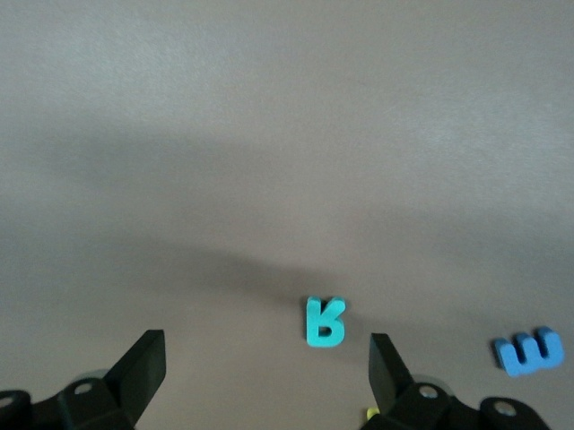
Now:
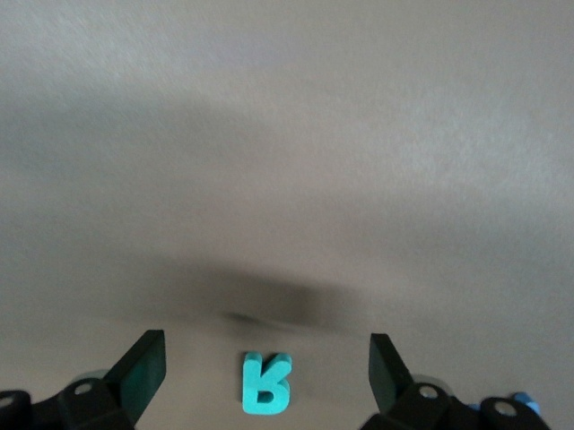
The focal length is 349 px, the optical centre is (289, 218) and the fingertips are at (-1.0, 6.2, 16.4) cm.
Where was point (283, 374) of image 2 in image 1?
[339, 312]
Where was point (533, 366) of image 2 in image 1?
[551, 301]
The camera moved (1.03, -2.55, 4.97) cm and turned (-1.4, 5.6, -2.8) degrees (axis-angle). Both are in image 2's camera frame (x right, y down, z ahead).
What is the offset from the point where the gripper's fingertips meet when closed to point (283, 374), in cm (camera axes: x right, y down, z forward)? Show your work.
Same point in image 1: (339, 312)
Lens distortion: small
Without the rotation = (339, 312) rotated by (1.4, -5.6, 2.8) degrees = (300, 304)
Shift in y = 304 - 374 = -70 px
Pixels from centre = 304 - 218 = 86 px
Depth = (focal length * move down - pixels from centre * move ahead) / shift = (349 * (-2.55) - 86 * 4.97) / (-70) = (-889.95 - 427.42) / (-70) = -1317.37 / (-70) = 18.8 cm
Right of the camera = (x - centre x) * depth / focal length = (283 - 289) * 18.8 / 349 = -0.3 cm
Down from the camera = (y - centre y) * depth / focal length = (374 - 218) * 18.8 / 349 = 8.4 cm
From the fingertips = (right, down, depth) - fingertips = (-0.3, 8.4, 18.8) - (-1.0, 6.2, 16.4) = (0.7, 2.2, 2.4) cm
Between the fingers? no
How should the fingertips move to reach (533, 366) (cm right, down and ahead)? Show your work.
Same point in image 1: (551, 301)
Lens distortion: small
Without the rotation = (551, 301) rotated by (1.4, -5.6, 2.8) degrees = (496, 298)
Shift in y = 298 - 366 = -68 px
Pixels from centre = 298 - 218 = 80 px
Depth = (focal length * move down - pixels from centre * move ahead) / shift = (349 * (-2.55) - 80 * 4.97) / (-68) = (-889.95 - 397.6) / (-68) = -1287.55 / (-68) = 18.9 cm
Right of the camera ~ 13.3 cm
Down from the camera ~ 8.2 cm
From the fingertips = (right, down, depth) - fingertips = (13.3, 8.2, 18.9) - (-1.0, 6.2, 16.4) = (14.3, 2.0, 2.5) cm
Between the fingers? no
